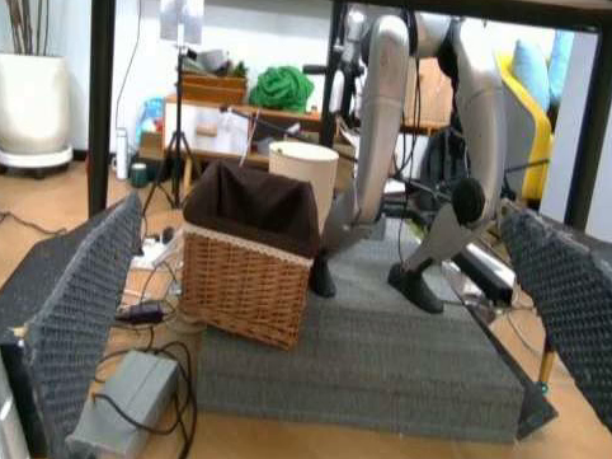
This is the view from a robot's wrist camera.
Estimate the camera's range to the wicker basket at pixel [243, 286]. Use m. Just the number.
0.961
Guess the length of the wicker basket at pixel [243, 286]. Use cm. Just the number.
29.1
